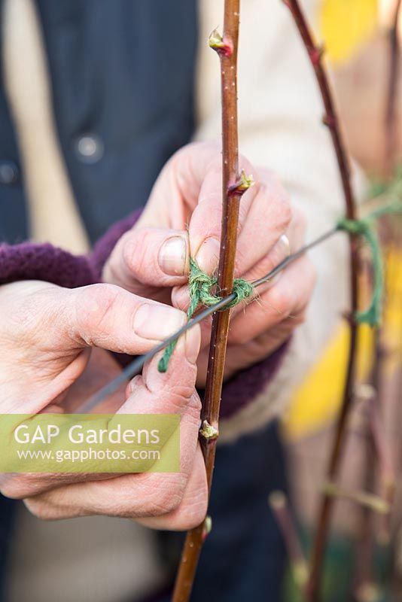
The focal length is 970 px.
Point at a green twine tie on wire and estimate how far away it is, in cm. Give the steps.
Pixel: (205, 299)
Edges: (158, 369), (235, 279)
Size in the image = sqrt((235 - 158)**2 + (369 - 279)**2) = 118 px
Real size ~ 4.6 cm
Depth = focal length * real size / size in the image = 970 * 4.6 / 118 = 37.8 cm
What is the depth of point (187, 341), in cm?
36.6
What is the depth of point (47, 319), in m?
0.379
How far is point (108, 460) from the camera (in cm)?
38.4
